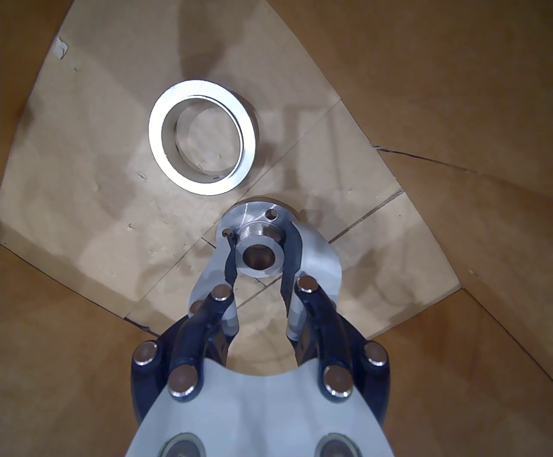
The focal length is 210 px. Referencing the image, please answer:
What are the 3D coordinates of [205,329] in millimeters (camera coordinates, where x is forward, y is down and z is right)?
(74, 35, -22)

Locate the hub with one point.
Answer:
(254, 216)

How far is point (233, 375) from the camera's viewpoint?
0.201ft

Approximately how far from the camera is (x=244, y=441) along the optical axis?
0.051m

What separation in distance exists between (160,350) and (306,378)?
0.156 feet

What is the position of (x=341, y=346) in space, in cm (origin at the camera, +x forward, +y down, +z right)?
(6.9, 3.8, 2.4)

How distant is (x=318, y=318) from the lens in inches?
3.03

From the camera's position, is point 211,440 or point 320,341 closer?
point 211,440

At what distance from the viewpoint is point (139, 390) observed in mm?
64

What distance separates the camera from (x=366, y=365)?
0.223ft

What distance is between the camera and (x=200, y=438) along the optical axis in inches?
2.00

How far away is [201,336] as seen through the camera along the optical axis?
0.234 feet

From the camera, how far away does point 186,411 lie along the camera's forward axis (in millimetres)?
58

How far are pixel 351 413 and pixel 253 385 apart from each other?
0.093 ft

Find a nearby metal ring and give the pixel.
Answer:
(161,133)
